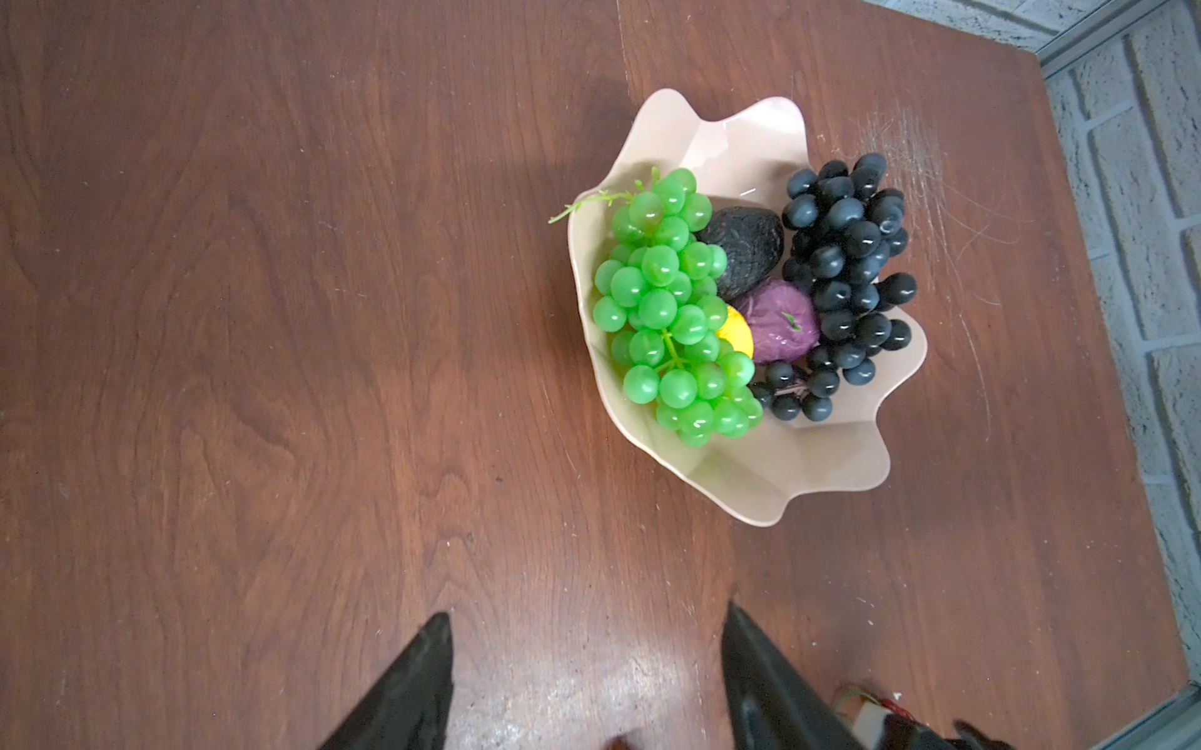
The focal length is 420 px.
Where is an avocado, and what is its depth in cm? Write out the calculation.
Pixel: (748, 230)
Endpoints: (731, 207), (758, 282)
Apparent size = sqrt((758 - 731)^2 + (282 - 207)^2) = 80 px
Actual size ≈ 4.7 cm
Distance from the camera = focal length * actual size / apparent size = 420 * 4.7 / 80 = 24.7 cm
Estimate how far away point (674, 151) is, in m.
0.269
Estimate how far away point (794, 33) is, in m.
0.384
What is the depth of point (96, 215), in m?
0.205
